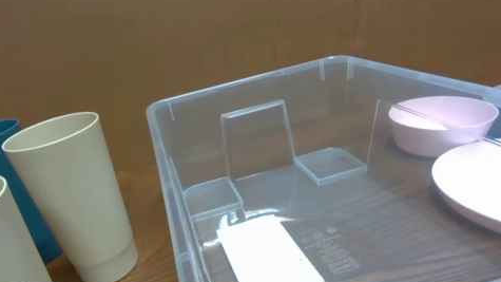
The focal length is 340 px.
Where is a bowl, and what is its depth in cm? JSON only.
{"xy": [438, 124], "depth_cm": 31.0}
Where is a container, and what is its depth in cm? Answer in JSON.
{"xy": [276, 148], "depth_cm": 47.0}
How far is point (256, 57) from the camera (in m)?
0.564
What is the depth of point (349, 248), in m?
0.333
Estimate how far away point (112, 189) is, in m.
0.332
